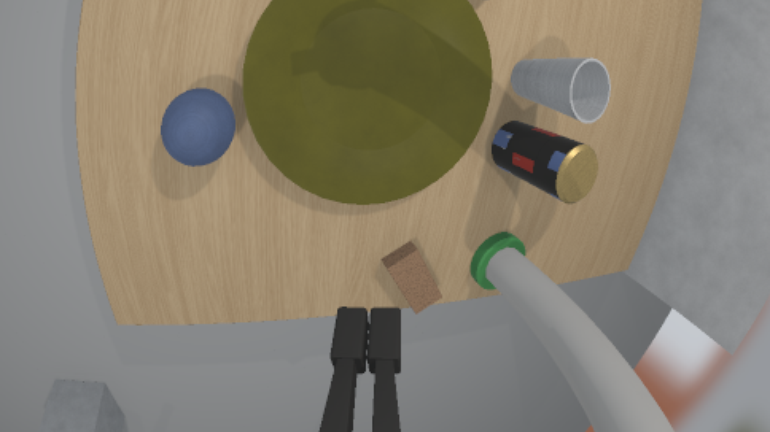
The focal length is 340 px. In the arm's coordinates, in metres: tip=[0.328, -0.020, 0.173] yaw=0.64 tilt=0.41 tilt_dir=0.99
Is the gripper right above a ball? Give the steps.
Ball: pixel (198, 127)
Spot straight below the gripper: (290, 134)
Offset right in the picture ≈ -0.075 m
Offset up in the picture ≈ 0.028 m
Picture right, in the arm's axes = (cos(yaw), sin(yaw)) = (cos(0.64), sin(0.64)) = (0.802, 0.597)
Picture up, in the arm's axes = (-sin(yaw), cos(yaw)) = (-0.597, 0.802)
Move = offset right × picture right + offset up × picture up = -0.075 × (0.802, 0.597) + 0.028 × (-0.597, 0.802) = (-0.077, -0.022) m
New position = tip + move = (0.328, -0.020) + (-0.077, -0.022) = (0.251, -0.042) m
Length of the move = √((-0.077)² + (-0.022)²) = 0.080 m
Lined up (within 0.02 m)? 0.080 ≥ 0.02, so no
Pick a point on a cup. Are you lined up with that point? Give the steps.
Cup: pixel (557, 86)
Spot straight below the gripper: (290, 134)
Offset right in the picture ≈ 0.250 m
Offset up in the picture ≈ 0.047 m
Picture right, in the arm's axes = (cos(yaw), sin(yaw)) = (cos(0.64), sin(0.64)) = (0.802, 0.597)
Picture up, in the arm's axes = (-sin(yaw), cos(yaw)) = (-0.597, 0.802)
Move = offset right × picture right + offset up × picture up = 0.250 × (0.802, 0.597) + 0.047 × (-0.597, 0.802) = (0.172, 0.187) m
New position = tip + move = (0.328, -0.020) + (0.172, 0.187) = (0.500, 0.167) m
Length of the move = √(0.172² + 0.187²) = 0.254 m
Lined up (within 0.02 m)? 0.254 ≥ 0.02, so no
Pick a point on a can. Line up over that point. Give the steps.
Can: pixel (546, 161)
Spot straight below the gripper: (290, 134)
Offset right in the picture ≈ 0.235 m
Offset up in the picture ≈ -0.029 m
Picture right, in the arm's axes = (cos(yaw), sin(yaw)) = (cos(0.64), sin(0.64)) = (0.802, 0.597)
Picture up, in the arm's axes = (-sin(yaw), cos(yaw)) = (-0.597, 0.802)
Move = offset right × picture right + offset up × picture up = 0.235 × (0.802, 0.597) + (-0.029) × (-0.597, 0.802) = (0.206, 0.117) m
New position = tip + move = (0.328, -0.020) + (0.206, 0.117) = (0.534, 0.097) m
Length of the move = √(0.206² + 0.117²) = 0.237 m
Lined up to begin with (within 0.02 m)? 0.237 ≥ 0.02, so no
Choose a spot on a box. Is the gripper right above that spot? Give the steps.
Box: pixel (412, 277)
Spot straight below the gripper: (290, 134)
Offset right in the picture ≈ 0.120 m
Offset up in the picture ≈ -0.188 m
Picture right, in the arm's axes = (cos(yaw), sin(yaw)) = (cos(0.64), sin(0.64)) = (0.802, 0.597)
Picture up, in the arm's axes = (-sin(yaw), cos(yaw)) = (-0.597, 0.802)
Move = offset right × picture right + offset up × picture up = 0.120 × (0.802, 0.597) + (-0.188) × (-0.597, 0.802) = (0.208, -0.079) m
New position = tip + move = (0.328, -0.020) + (0.208, -0.079) = (0.536, -0.099) m
Length of the move = √(0.208² + (-0.079)²) = 0.222 m
Lined up (within 0.02 m)? 0.222 ≥ 0.02, so no
